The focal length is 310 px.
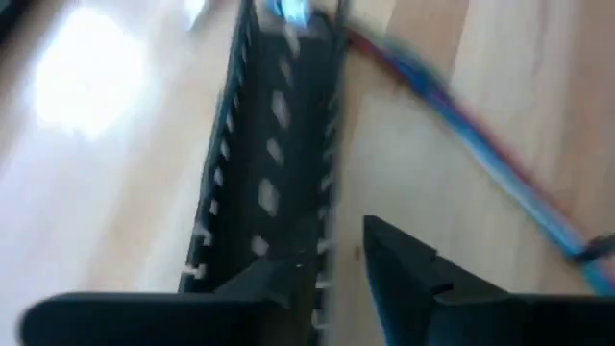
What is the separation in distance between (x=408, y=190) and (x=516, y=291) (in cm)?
6.6

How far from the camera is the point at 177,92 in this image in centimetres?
20.6

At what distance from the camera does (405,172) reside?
16.6 cm

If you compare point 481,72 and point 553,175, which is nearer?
point 553,175

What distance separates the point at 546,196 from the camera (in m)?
0.15

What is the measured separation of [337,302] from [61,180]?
0.19 m

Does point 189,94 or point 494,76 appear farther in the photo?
point 189,94

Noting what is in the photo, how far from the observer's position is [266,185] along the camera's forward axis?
16.0 centimetres

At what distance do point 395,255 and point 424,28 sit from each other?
0.555ft

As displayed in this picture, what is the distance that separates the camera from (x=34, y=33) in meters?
0.25

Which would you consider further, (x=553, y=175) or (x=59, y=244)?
(x=59, y=244)

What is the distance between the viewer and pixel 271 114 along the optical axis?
0.559 ft

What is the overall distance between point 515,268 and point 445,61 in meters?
0.12

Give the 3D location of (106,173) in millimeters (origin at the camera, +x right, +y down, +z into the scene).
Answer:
(-128, -1, 195)

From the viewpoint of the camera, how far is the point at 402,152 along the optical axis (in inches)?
6.70

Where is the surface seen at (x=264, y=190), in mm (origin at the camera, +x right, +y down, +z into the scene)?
(-23, 8, 160)

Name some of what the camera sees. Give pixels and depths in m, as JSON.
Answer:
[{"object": "bar", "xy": [280, 144], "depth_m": 0.166}]

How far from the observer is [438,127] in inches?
6.76
